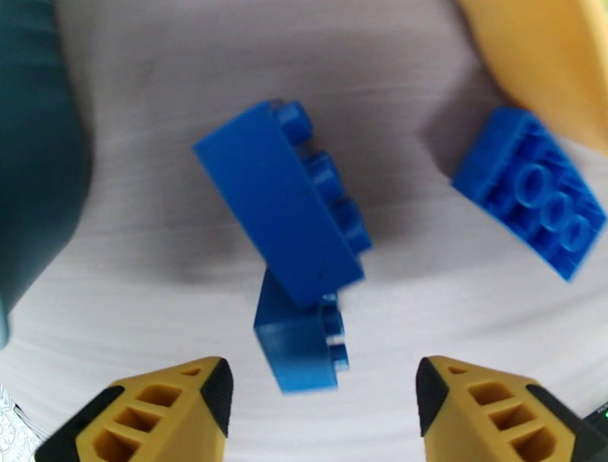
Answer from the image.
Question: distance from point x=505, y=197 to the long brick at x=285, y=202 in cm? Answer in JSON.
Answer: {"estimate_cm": 6.2}

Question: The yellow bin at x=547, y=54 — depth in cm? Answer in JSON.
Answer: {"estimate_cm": 4.5}

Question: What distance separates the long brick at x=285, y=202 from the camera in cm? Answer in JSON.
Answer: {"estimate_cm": 6.8}

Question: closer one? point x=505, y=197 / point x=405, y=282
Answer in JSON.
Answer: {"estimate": "point x=505, y=197"}

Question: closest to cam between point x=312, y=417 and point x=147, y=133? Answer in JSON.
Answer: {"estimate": "point x=147, y=133"}

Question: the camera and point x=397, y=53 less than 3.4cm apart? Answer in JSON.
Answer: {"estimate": false}

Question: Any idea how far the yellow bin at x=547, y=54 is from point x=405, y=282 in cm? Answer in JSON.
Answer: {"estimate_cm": 9.0}

